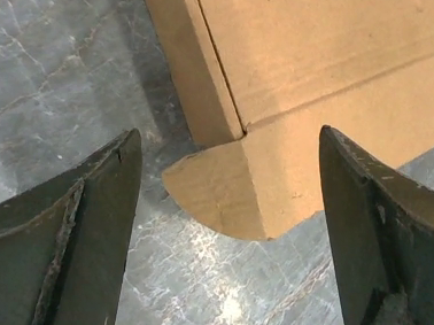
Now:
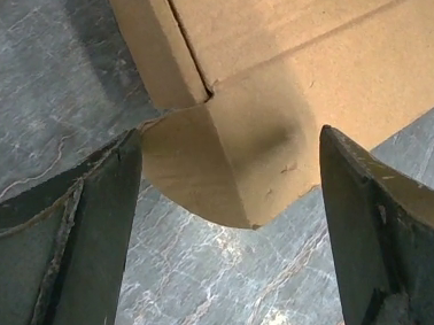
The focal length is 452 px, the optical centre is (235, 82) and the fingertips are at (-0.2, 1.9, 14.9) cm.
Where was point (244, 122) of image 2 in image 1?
[268, 156]
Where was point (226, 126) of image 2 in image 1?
[255, 158]
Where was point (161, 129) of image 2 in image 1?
[201, 161]
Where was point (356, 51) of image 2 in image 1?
[355, 108]
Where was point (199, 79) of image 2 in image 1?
[237, 121]
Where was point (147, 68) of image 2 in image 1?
[192, 111]
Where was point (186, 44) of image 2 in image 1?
[229, 94]
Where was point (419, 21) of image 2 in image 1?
[407, 87]
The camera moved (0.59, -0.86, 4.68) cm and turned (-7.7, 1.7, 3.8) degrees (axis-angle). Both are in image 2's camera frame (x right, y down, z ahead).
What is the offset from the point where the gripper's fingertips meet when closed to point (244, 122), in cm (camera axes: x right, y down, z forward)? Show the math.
Match in image 1: (268, 156)
Lens distortion: small
Without the rotation = (268, 156) rotated by (7.7, -1.7, -3.8) degrees = (257, 93)
Parallax in y = 93 - 122 = -29 px
Pixels from centre = 93 - 82 = 11 px
Depth = (focal length * move down - pixels from centre * move ahead) / parallax = (452 * (-0.86) - 11 * 4.68) / (-29) = (-388.72 - 51.48) / (-29) = -440.2 / (-29) = 15.2 cm
Right of the camera = (x - centre x) * depth / focal length = (244 - 235) * 15.2 / 452 = 0.3 cm
Down from the camera = (y - centre y) * depth / focal length = (122 - 82) * 15.2 / 452 = 1.3 cm
From the fingertips = (right, down, depth) - fingertips = (0.3, 1.3, 15.2) - (-0.2, 1.9, 14.9) = (0.5, -0.6, 0.3) cm
Between the fingers? maybe
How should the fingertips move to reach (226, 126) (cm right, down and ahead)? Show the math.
Match in image 1: (255, 158)
Lens distortion: small
Without the rotation = (255, 158) rotated by (7.7, -1.7, -3.8) degrees = (244, 96)
Parallax in y = 96 - 126 = -30 px
Pixels from centre = 96 - 82 = 14 px
Depth = (focal length * move down - pixels from centre * move ahead) / parallax = (452 * (-0.86) - 14 * 4.68) / (-30) = (-388.72 - 65.52) / (-30) = -454.24 / (-30) = 15.1 cm
Right of the camera = (x - centre x) * depth / focal length = (226 - 235) * 15.1 / 452 = -0.3 cm
Down from the camera = (y - centre y) * depth / focal length = (126 - 82) * 15.1 / 452 = 1.5 cm
From the fingertips = (right, down, depth) - fingertips = (-0.3, 1.5, 15.1) - (-0.2, 1.9, 14.9) = (-0.1, -0.4, 0.2) cm
Between the fingers? yes
